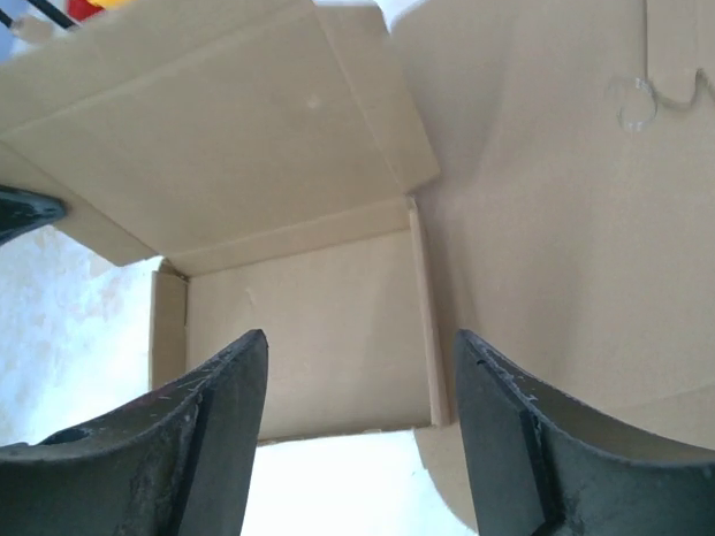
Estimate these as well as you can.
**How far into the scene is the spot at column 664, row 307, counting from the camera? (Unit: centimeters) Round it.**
Close to 26 centimeters.

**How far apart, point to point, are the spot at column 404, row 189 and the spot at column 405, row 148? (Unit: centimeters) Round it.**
Looks like 3 centimeters.

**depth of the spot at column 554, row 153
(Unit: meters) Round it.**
Roughly 0.30 meters from the viewpoint.

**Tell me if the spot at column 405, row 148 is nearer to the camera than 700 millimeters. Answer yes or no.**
Yes

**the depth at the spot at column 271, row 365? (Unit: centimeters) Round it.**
I'd estimate 37 centimeters.

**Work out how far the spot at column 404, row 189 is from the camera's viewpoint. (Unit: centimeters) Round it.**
About 31 centimeters from the camera.

